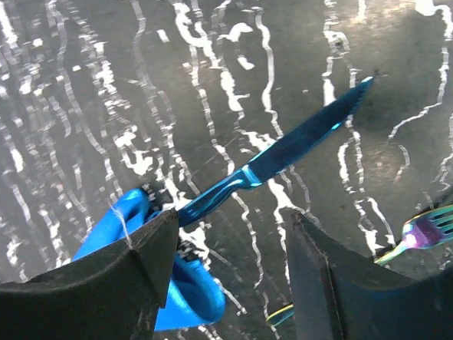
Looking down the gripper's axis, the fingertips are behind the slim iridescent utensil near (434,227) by 1.1 in.
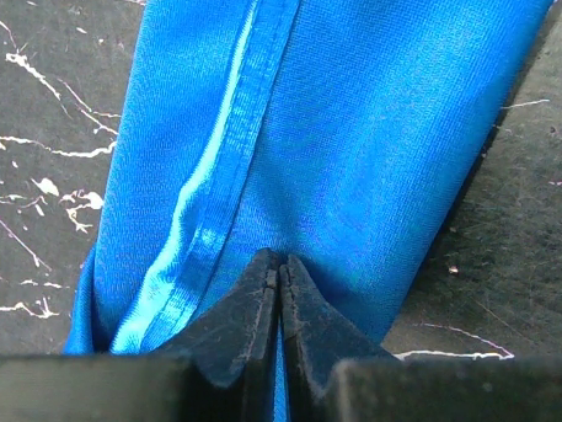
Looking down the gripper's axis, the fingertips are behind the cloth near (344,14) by 1.2 in.
